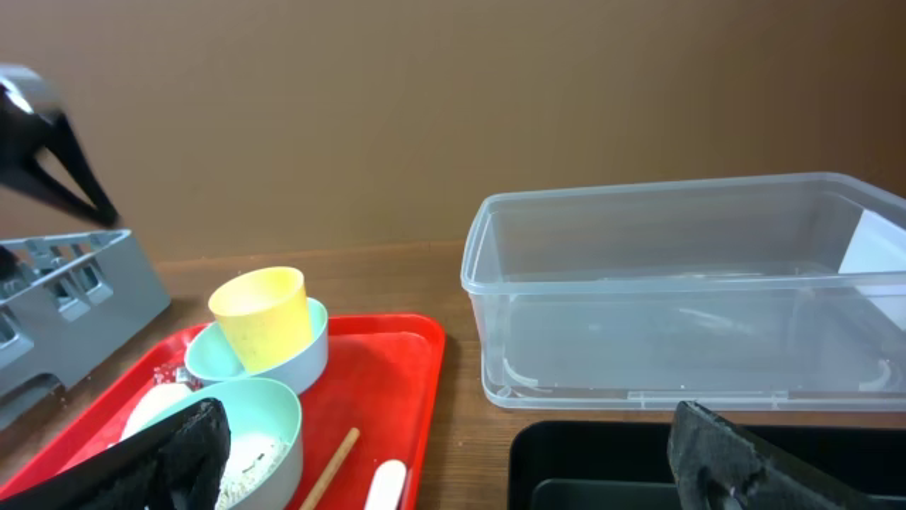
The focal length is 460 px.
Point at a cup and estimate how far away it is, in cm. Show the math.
Pixel: (272, 319)
Endpoints: (225, 336), (306, 296)
Span in the image = sqrt((306 - 225)**2 + (336 - 296)**2) = 90 px
Actual span ~ 6.8 cm
Depth = focal length * actual span / span in the image = 460 * 6.8 / 90 = 34.8 cm
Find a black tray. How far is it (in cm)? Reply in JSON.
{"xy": [586, 465], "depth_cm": 27.2}
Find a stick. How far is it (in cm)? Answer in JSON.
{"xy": [347, 444], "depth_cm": 32.0}
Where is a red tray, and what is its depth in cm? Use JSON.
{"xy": [373, 394], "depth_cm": 37.3}
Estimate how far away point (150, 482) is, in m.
0.071
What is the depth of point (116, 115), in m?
0.612
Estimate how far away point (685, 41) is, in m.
0.494
